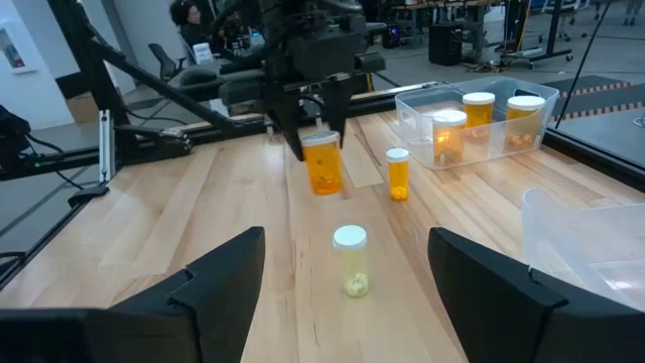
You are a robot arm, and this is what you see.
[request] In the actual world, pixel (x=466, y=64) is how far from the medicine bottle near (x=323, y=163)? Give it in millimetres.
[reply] 4498 mm
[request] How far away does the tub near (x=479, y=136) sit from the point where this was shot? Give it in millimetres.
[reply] 450 mm
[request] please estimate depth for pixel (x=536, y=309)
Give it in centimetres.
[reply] 6 cm
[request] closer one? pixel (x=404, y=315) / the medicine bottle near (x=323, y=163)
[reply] pixel (x=404, y=315)
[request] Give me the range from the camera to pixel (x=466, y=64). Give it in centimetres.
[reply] 419 cm
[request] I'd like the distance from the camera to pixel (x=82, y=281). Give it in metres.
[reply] 0.37 m
